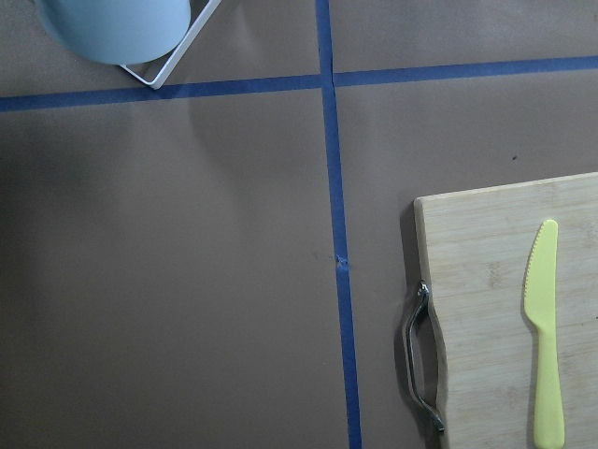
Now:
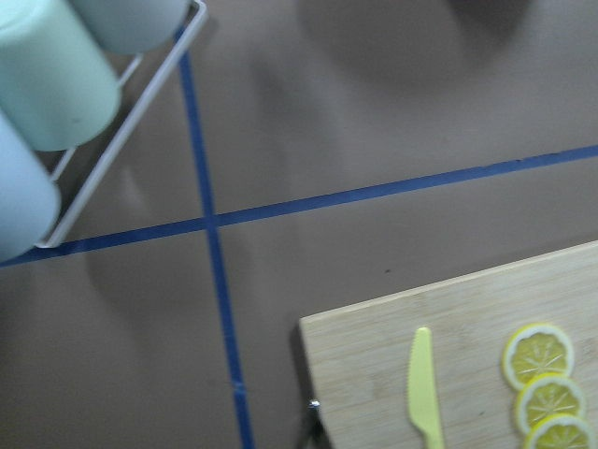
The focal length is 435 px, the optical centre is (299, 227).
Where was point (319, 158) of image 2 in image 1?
[454, 21]
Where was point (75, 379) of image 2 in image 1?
[169, 235]
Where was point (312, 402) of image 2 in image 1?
[423, 285]
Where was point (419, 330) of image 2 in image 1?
[545, 222]
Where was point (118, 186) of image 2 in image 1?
[229, 27]
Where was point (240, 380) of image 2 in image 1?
[345, 256]
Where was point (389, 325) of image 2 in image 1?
[514, 212]
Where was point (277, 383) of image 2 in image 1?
[382, 265]
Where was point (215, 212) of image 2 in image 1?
[332, 70]
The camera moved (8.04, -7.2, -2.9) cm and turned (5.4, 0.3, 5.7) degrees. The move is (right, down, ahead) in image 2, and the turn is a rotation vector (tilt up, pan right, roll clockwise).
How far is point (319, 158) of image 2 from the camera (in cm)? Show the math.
In image 1: (454, 21)
Lens distortion: small
With the camera's turn undone = (454, 21) rotated by (-5.4, -0.3, -5.7) degrees = (427, 56)
Disparity in x = 427 - 319 = 108 px
Pixels from centre = 427 - 299 = 128 px
Depth = (focal length · move right - pixels from centre · move ahead) / disparity = (435 · 8.04 - 128 · (-2.9)) / 108 = (3497.4 - (-371.2)) / 108 = 3868.6 / 108 = 35.8 cm
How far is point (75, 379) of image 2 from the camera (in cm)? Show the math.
In image 1: (169, 235)
Lens distortion: small
With the camera's turn undone = (169, 235) rotated by (-5.4, -0.3, -5.7) degrees = (169, 289)
Disparity in x = 169 - 75 = 94 px
Pixels from centre = 169 - 299 = -130 px
Depth = (focal length · move right - pixels from centre · move ahead) / disparity = (435 · 8.04 - (-130) · (-2.9)) / 94 = (3497.4 - 377) / 94 = 3120.4 / 94 = 33.2 cm
